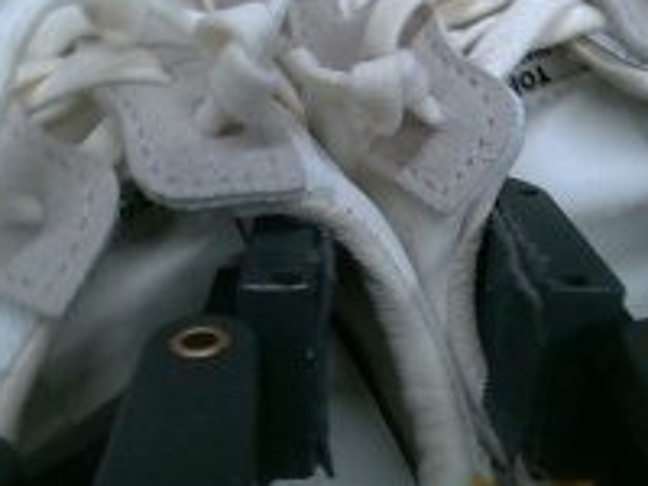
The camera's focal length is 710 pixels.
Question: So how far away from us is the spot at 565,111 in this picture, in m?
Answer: About 0.105 m from the camera.

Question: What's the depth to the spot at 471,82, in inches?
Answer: It's about 3.6 in away.

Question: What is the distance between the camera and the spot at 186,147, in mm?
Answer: Roughly 82 mm.

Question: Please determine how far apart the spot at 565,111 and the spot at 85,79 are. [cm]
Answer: It's about 6.9 cm.

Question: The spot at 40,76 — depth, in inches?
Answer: The spot at 40,76 sits about 3.3 in away.

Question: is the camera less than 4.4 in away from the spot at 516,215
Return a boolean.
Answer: True

